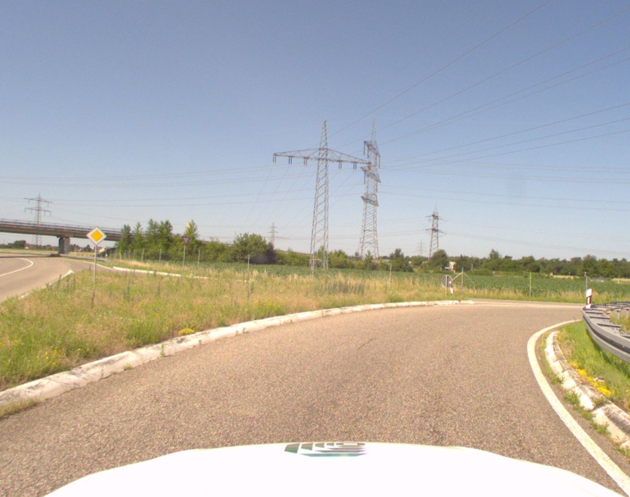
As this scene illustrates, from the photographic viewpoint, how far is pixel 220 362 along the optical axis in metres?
7.11

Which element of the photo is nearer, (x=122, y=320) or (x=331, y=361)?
(x=331, y=361)

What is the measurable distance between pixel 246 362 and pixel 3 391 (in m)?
3.00

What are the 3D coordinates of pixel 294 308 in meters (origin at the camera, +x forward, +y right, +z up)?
(13.18, -0.52, -1.60)

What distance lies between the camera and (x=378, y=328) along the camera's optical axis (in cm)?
1189

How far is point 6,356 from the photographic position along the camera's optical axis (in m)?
5.67

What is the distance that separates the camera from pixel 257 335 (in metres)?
9.59

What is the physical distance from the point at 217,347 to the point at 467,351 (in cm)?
450

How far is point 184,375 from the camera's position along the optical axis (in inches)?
244

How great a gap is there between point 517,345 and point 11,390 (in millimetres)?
8996

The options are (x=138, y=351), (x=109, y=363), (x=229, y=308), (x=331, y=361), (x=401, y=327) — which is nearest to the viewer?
(x=109, y=363)

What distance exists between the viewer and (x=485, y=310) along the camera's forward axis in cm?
1939

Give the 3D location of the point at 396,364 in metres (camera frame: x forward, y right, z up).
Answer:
(7.48, 1.25, -1.74)

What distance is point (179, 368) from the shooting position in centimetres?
658

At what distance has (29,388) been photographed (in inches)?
201

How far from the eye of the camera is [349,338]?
9692 millimetres

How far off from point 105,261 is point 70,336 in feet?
184

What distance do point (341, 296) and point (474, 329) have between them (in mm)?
5381

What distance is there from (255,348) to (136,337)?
74.6 inches

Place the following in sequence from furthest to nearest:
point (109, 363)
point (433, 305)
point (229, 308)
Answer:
point (433, 305) > point (229, 308) > point (109, 363)

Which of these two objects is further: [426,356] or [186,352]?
[426,356]

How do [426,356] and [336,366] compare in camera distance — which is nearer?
[336,366]

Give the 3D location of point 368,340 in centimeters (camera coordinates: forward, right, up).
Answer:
(984, 108, -182)
